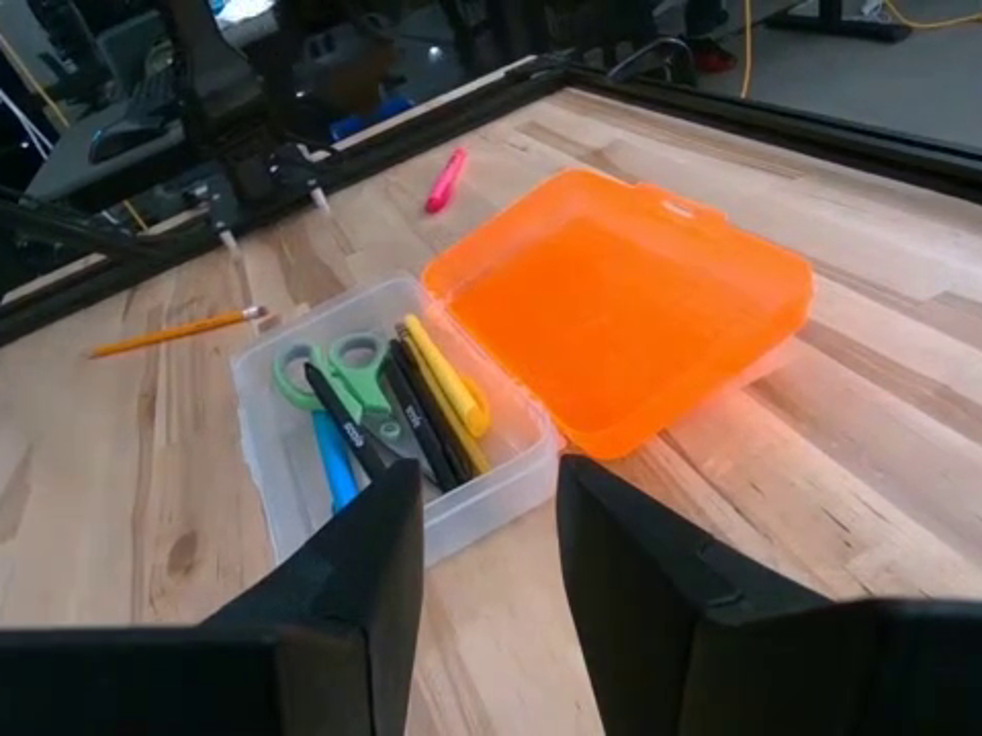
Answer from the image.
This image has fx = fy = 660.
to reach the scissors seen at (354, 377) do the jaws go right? Nope.
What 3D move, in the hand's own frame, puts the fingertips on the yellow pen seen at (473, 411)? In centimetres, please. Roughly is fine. 1 right, 9 down, 22 forward
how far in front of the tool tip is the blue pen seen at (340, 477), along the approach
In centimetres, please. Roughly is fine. 20
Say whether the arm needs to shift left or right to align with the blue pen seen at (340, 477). left
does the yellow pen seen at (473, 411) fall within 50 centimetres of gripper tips Yep.
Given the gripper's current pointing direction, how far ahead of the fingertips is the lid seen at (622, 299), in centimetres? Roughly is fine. 28
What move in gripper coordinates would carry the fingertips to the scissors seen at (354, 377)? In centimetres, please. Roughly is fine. 5 left, 9 down, 27 forward
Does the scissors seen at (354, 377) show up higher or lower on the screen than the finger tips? Higher.
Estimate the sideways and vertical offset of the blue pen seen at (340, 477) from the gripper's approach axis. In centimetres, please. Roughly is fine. 5 left, 11 down
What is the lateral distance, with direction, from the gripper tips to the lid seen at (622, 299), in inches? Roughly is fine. 4 right
